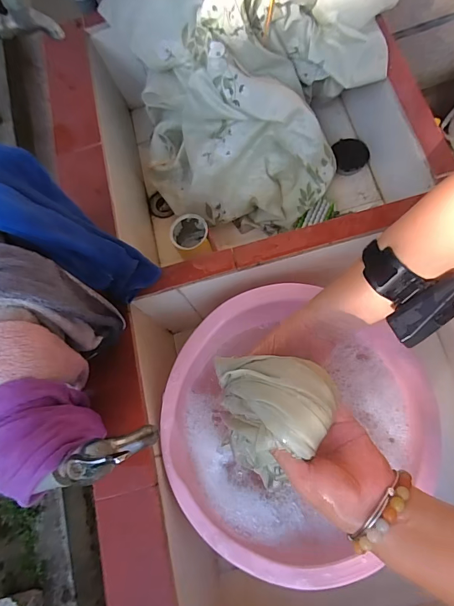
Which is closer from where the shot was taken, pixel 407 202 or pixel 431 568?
pixel 431 568

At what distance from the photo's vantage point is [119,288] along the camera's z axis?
0.53 metres

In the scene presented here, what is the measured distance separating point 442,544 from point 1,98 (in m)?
2.40

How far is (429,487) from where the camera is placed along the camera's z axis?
41.4cm

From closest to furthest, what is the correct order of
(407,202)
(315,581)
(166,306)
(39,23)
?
1. (315,581)
2. (39,23)
3. (407,202)
4. (166,306)

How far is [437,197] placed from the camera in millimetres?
321

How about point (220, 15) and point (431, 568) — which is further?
point (220, 15)

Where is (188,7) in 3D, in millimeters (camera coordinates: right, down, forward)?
(-57, -464, 631)

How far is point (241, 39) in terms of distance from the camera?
57.5 centimetres

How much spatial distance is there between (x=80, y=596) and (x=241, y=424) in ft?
4.11

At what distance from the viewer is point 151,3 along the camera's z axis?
2.117 ft

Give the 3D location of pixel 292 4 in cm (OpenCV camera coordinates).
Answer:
(9.8, -43.3, 57.1)

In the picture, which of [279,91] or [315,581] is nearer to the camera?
[315,581]

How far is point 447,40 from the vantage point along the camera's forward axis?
1082 mm

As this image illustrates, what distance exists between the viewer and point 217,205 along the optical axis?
70.7 centimetres

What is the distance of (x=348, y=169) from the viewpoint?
0.73 metres

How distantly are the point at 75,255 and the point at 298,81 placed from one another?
511 millimetres

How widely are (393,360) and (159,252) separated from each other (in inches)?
19.14

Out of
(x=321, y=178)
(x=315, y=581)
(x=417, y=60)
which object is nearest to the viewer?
(x=315, y=581)

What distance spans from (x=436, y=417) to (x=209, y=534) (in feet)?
1.04

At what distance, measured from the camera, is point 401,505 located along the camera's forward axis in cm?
26.8

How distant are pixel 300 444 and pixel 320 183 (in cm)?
48.7

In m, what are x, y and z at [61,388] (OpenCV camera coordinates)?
(-0.150, 0.080, 0.353)
